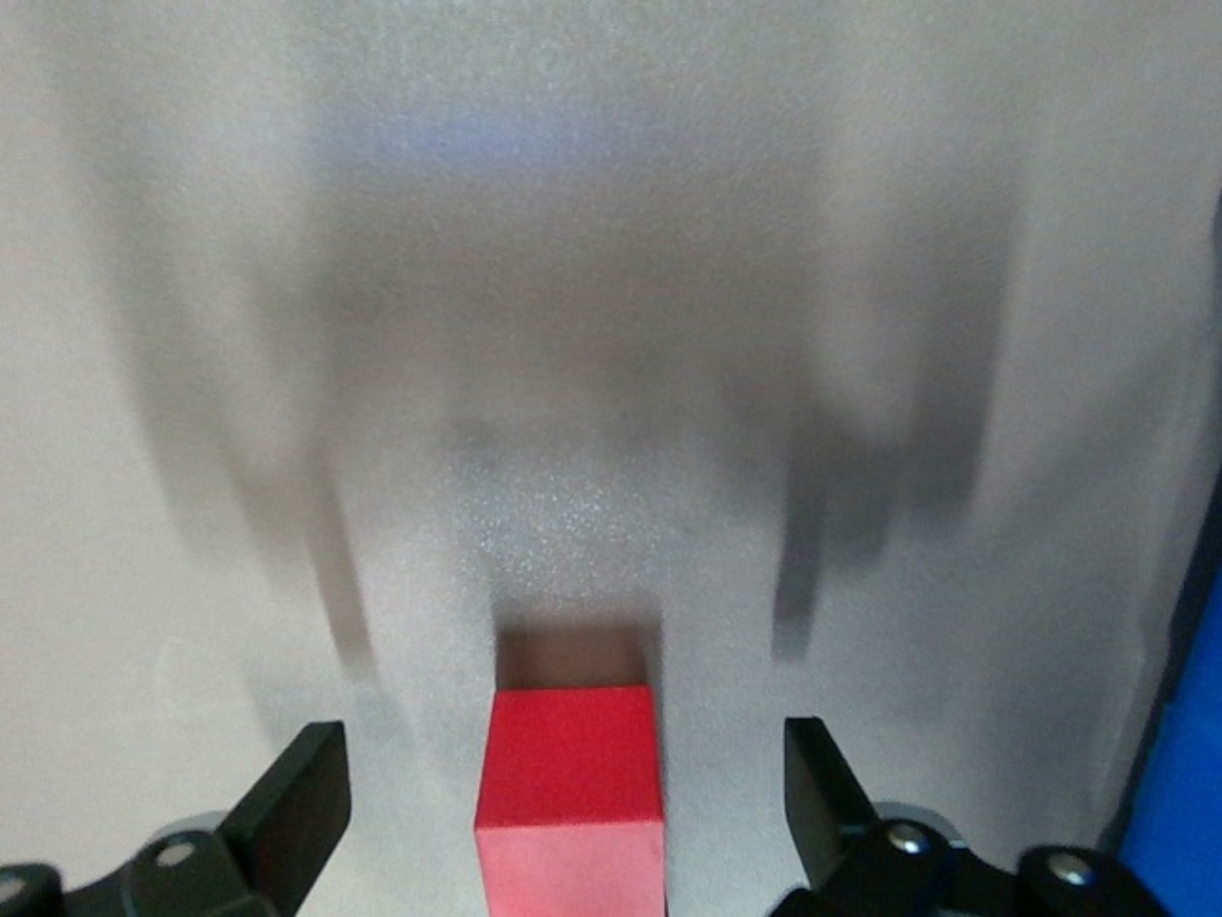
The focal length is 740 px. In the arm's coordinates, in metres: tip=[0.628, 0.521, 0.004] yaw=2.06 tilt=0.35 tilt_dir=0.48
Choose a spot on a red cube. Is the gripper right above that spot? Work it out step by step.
Red cube: at (569, 826)
Where the gripper would land: (566, 730)
Offset right in the image ≈ 0.003 m
Offset up in the image ≈ 0.011 m (measured in the arm's xy plane; from this camera angle, the point appears below the landing spot)
Image right, in the arm's axes = (cos(yaw), sin(yaw)) = (cos(2.06), sin(2.06)) = (-0.470, 0.883)
Image up, in the arm's axes = (-sin(yaw), cos(yaw)) = (-0.883, -0.470)
Move = offset right · image right + offset up · image up = 0.003 · (-0.470, 0.883) + 0.011 · (-0.883, -0.470) = (-0.011, -0.003) m
Target = tip + move = (0.628, 0.521) + (-0.011, -0.003) = (0.617, 0.518) m
Distance to move = √((-0.011)² + (-0.003)²) = 0.011 m
Lined up (within 0.02 m)? 0.011 < 0.02, so yes
